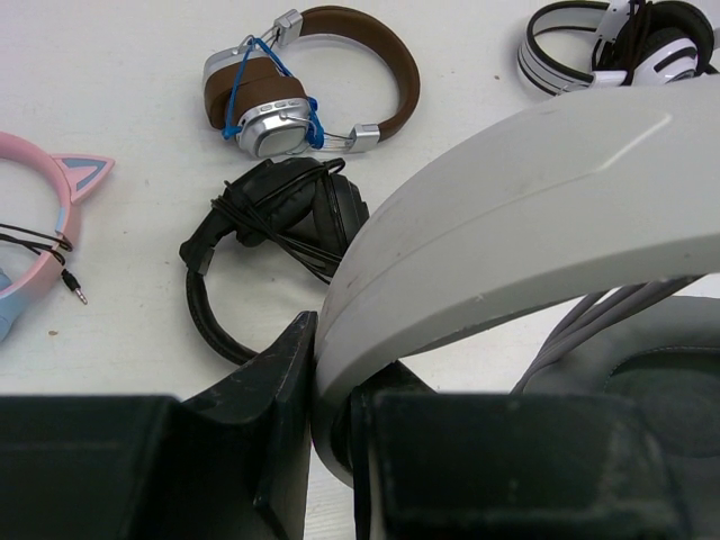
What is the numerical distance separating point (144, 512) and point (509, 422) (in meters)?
0.030

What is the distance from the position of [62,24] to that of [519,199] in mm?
540

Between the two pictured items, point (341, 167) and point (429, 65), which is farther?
point (429, 65)

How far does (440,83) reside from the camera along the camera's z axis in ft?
1.643

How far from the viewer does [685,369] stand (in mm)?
136

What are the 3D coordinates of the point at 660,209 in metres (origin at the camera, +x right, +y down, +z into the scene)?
(0.039, -0.008, 0.055)

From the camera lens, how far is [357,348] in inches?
3.22

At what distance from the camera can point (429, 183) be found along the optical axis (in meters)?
0.086

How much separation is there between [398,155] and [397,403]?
454mm

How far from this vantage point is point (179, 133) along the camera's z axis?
0.428 meters

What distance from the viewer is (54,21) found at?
43.5 centimetres

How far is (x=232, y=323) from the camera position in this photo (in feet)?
1.276

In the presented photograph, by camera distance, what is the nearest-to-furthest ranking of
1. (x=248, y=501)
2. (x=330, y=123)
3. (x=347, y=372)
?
(x=248, y=501)
(x=347, y=372)
(x=330, y=123)

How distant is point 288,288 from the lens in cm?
40.7

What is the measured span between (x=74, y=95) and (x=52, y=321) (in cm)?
21.9

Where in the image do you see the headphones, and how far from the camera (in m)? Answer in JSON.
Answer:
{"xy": [529, 226], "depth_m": 0.064}

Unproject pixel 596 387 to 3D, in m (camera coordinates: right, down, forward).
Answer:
(0.085, 0.039, 0.152)

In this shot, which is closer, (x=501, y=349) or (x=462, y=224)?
(x=462, y=224)
